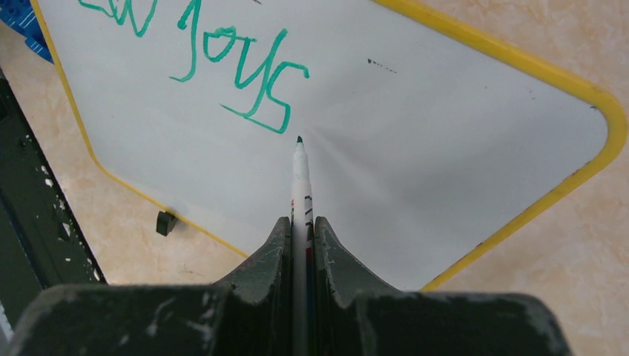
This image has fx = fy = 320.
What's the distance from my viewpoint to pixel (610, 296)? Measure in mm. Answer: 338 millimetres.
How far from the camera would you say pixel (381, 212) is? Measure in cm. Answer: 21 centimetres.
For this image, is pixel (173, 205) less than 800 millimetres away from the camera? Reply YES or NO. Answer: YES.
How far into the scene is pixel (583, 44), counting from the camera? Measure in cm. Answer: 35 centimetres.
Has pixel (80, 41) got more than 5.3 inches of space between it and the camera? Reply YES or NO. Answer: YES.
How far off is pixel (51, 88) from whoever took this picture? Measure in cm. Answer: 39 centimetres.
